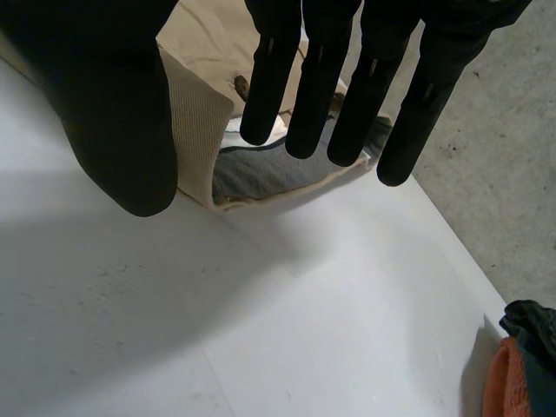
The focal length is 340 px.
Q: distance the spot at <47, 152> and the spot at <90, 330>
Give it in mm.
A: roughly 67 millimetres
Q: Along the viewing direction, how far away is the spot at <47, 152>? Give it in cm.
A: roughly 12.3 centimetres
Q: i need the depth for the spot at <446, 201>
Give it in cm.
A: roughly 56.8 centimetres
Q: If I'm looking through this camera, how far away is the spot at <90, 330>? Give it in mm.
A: roughly 99 millimetres
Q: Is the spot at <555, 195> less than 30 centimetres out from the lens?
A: no
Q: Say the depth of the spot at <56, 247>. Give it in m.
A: roughly 0.106 metres
